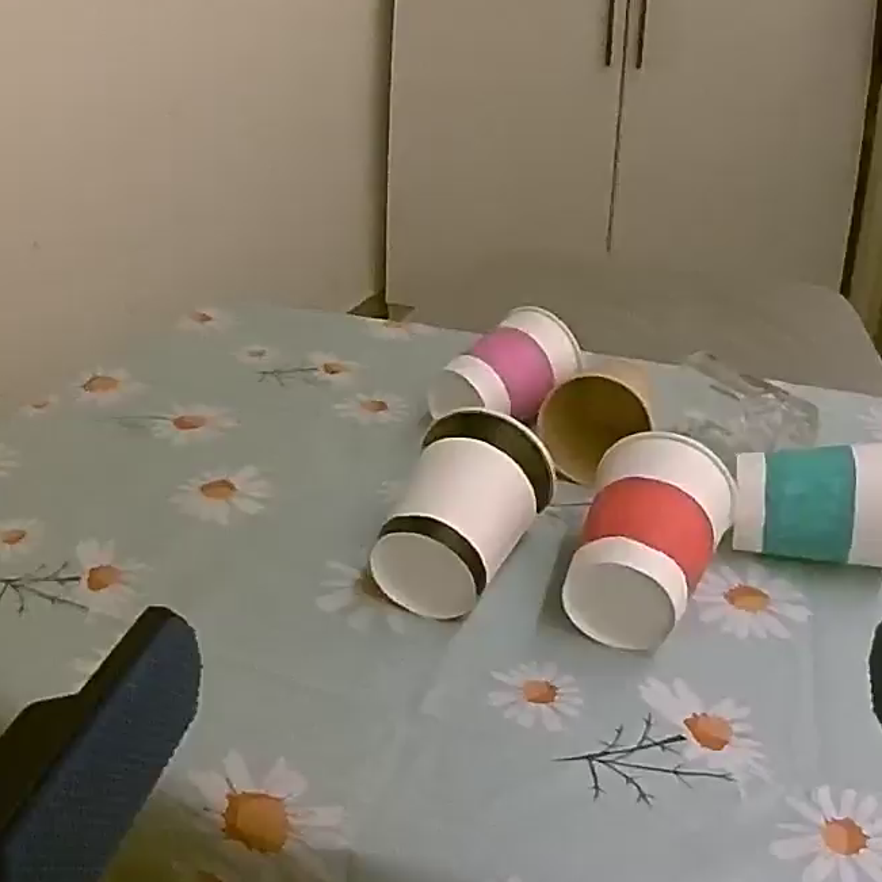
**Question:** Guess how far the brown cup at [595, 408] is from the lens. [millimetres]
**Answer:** Close to 499 mm.

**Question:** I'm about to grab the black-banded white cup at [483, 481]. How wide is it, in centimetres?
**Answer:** 5.9 cm or so.

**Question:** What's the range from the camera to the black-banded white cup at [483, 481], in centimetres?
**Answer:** I'd say 39.1 cm.

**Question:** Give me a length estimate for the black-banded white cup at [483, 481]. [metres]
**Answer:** It's about 0.109 m long.

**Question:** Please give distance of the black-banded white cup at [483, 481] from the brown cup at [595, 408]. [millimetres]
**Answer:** That's roughly 128 mm.

